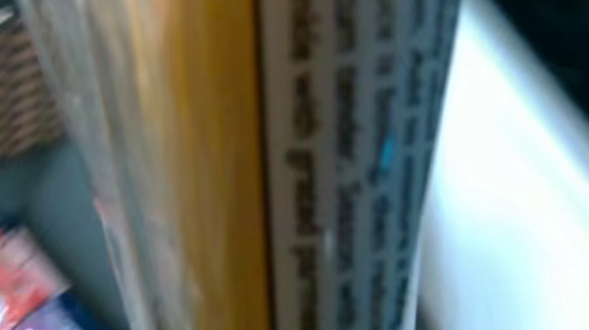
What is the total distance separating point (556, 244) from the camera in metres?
0.41

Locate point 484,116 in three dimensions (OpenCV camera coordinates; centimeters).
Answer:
(16.1, -4.1, 41.7)

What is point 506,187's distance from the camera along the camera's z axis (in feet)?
1.38

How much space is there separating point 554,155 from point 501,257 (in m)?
0.11

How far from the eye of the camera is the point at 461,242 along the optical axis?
0.47 metres

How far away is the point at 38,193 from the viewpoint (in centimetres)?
48.0

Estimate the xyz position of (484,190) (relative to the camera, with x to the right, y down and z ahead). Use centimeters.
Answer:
(16.8, 2.3, 43.6)

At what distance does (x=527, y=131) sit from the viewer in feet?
1.31

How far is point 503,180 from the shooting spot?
422 millimetres

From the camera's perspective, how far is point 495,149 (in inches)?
16.41

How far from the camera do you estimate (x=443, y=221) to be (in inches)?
18.57

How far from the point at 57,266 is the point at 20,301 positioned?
45mm

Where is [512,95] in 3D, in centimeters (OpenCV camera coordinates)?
(18.2, -5.9, 41.1)

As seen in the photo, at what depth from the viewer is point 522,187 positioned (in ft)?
1.35
